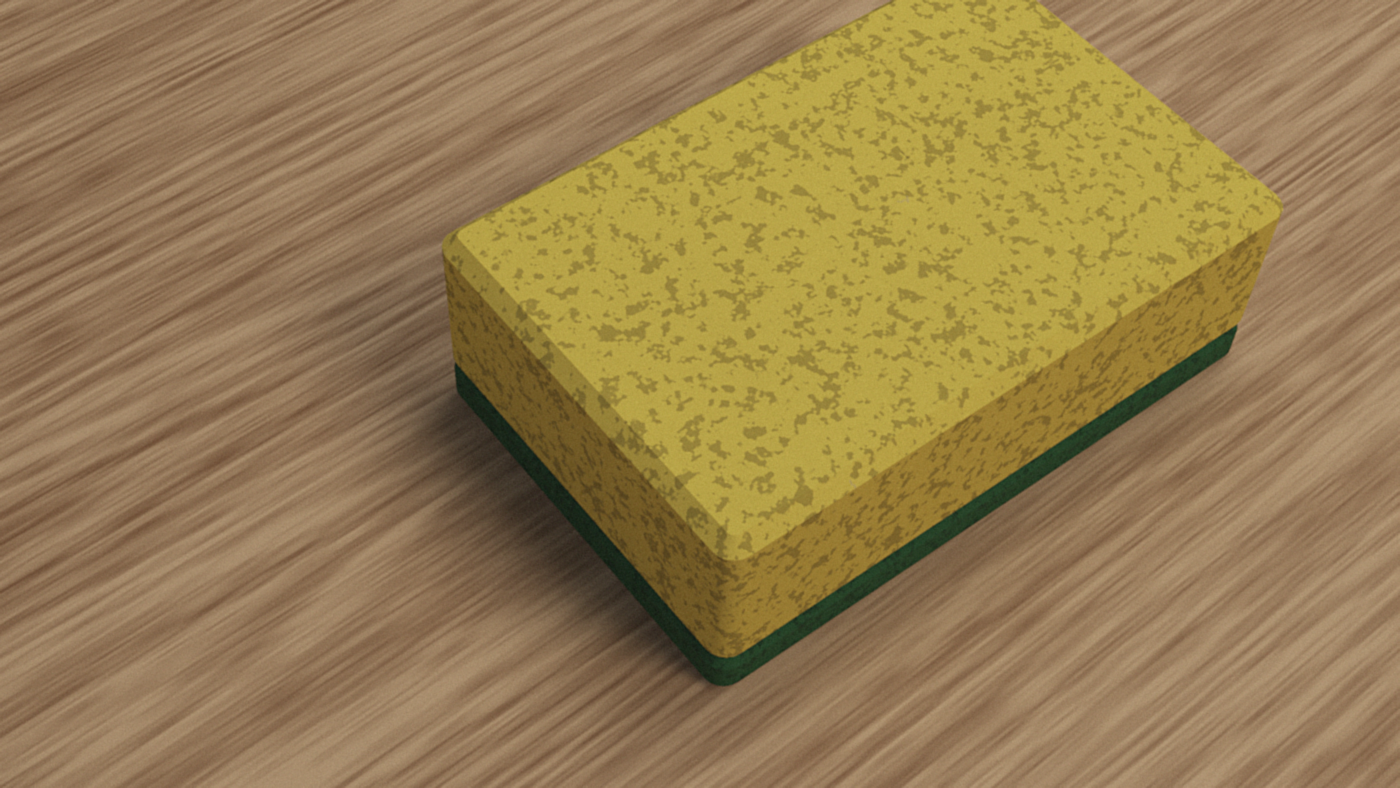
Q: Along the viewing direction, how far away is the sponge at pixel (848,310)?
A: approx. 247 millimeters
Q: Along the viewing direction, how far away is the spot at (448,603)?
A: approx. 257 millimeters
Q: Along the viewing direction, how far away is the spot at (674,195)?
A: approx. 258 millimeters
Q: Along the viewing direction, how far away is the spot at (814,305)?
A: approx. 248 millimeters
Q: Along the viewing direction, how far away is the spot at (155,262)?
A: approx. 289 millimeters
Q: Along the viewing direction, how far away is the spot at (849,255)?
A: approx. 253 millimeters
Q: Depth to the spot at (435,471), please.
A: approx. 269 millimeters
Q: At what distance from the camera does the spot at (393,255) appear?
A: approx. 292 millimeters
